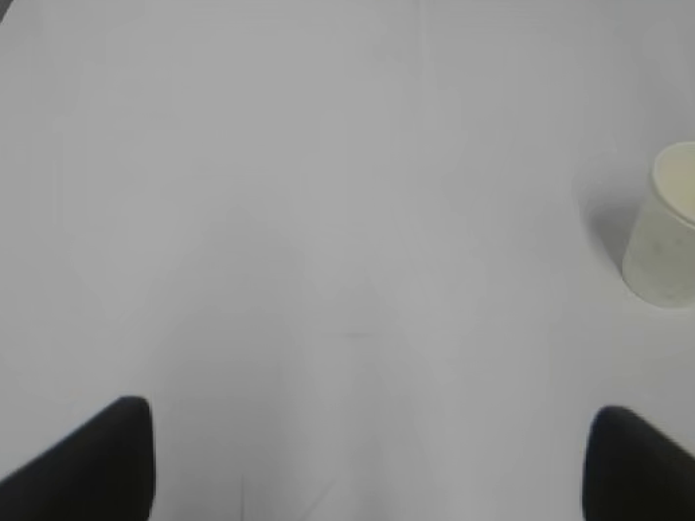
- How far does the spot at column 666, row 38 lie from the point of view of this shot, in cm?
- 63cm
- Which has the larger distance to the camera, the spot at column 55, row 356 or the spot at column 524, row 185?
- The spot at column 524, row 185
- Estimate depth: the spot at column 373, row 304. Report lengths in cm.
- 43cm
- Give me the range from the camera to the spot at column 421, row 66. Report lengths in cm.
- 60cm
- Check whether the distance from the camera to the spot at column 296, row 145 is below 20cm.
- Nope
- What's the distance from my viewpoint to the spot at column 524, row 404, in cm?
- 38cm
